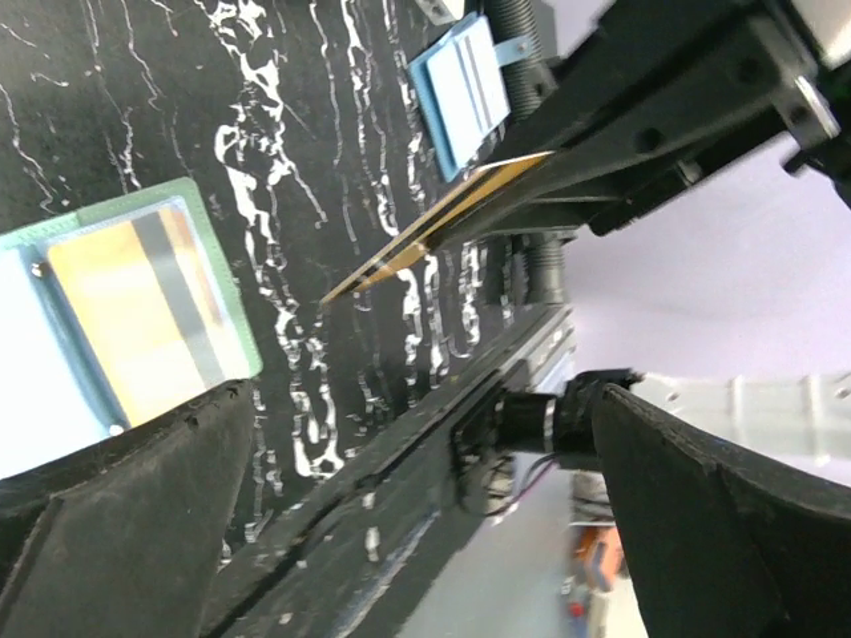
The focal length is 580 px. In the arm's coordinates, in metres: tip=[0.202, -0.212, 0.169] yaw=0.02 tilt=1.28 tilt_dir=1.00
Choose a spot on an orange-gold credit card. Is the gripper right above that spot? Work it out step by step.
Orange-gold credit card: at (492, 176)
Going straight down, the gripper lands at: (82, 376)
Gap right in the image: about 0.049 m
Gap up in the image: about 0.070 m
Image right, in the arm's axes = (cos(yaw), sin(yaw)) = (cos(0.02), sin(0.02)) = (1.000, 0.020)
Image up, in the arm's axes = (-sin(yaw), cos(yaw)) = (-0.020, 1.000)
Move = gap right * image right + gap up * image up = 0.049 * (1.000, 0.020) + 0.070 * (-0.020, 1.000) = (0.048, 0.071) m
Target = tip + move = (0.202, -0.212) + (0.048, 0.071) = (0.250, -0.141) m
Length of the move = sqrt(0.048^2 + 0.071^2) = 0.086 m
Lined up (within 0.02 m)? 0.086 >= 0.02, so no
